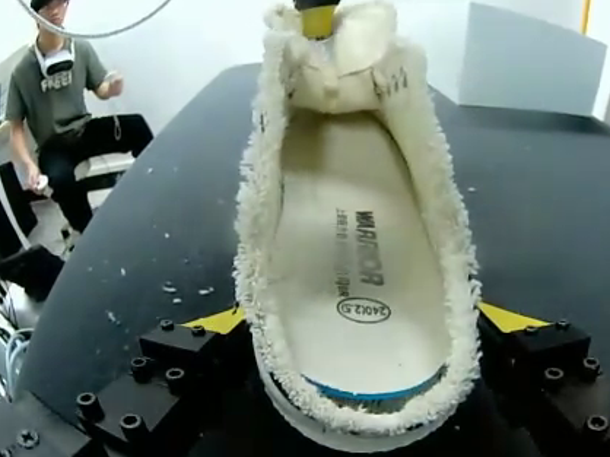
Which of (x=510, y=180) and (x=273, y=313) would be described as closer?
(x=273, y=313)

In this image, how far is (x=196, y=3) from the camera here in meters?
1.195

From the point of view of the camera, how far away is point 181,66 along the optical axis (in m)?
1.418

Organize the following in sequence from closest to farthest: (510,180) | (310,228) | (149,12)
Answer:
(310,228) → (510,180) → (149,12)

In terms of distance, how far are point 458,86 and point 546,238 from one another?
0.268 m

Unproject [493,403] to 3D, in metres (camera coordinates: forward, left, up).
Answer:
(0.087, -0.066, -0.070)

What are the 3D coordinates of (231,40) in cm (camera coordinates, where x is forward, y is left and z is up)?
(134.0, 42.4, 93.4)

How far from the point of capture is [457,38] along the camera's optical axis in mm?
302

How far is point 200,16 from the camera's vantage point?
1.245 metres

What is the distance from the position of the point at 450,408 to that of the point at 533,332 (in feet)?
0.104

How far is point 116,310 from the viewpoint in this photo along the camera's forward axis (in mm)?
137

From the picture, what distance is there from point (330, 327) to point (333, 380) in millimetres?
19

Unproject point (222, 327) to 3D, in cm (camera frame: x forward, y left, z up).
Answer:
(9.2, 2.7, -3.1)

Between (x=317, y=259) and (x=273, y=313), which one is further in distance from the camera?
(x=317, y=259)

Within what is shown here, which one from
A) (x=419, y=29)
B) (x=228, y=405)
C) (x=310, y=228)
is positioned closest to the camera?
(x=228, y=405)

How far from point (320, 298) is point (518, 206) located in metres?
0.160

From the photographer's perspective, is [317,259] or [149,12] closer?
[317,259]

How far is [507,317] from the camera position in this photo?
0.082m

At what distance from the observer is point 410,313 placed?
9.6cm

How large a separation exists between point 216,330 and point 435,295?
0.074m

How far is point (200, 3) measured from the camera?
1.197 metres

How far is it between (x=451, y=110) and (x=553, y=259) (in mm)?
254

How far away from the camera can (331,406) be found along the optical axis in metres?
0.070
